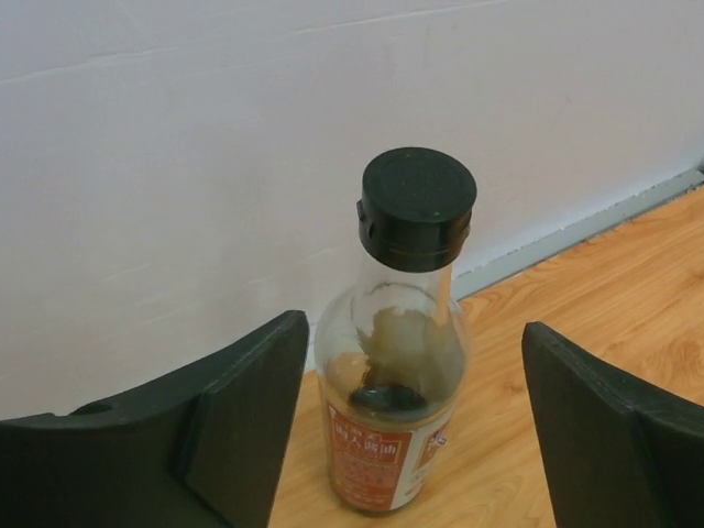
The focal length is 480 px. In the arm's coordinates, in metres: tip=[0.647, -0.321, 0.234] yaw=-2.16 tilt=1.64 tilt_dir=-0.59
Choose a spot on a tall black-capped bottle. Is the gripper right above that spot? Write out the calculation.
Tall black-capped bottle: at (392, 345)
Spot straight below the gripper: (404, 405)
Offset right in the picture ≈ -0.006 m
Offset up in the picture ≈ 0.011 m
Picture right, in the arm's axes = (cos(yaw), sin(yaw)) = (cos(-2.16), sin(-2.16)) = (-0.556, -0.831)
Picture up, in the arm's axes = (-sin(yaw), cos(yaw)) = (0.831, -0.556)
Move = offset right · picture right + offset up · picture up = -0.006 · (-0.556, -0.831) + 0.011 · (0.831, -0.556) = (0.012, -0.001) m
Target = tip + move = (0.647, -0.321) + (0.012, -0.001) = (0.659, -0.322) m
Distance to move = √(0.012² + (-0.001)²) = 0.012 m
Lined up (within 0.02 m)? 0.012 < 0.02, so yes
